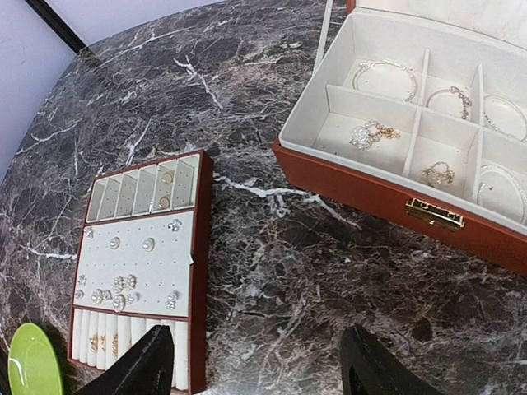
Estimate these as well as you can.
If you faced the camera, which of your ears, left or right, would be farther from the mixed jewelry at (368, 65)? right
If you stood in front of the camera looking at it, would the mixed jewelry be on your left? yes
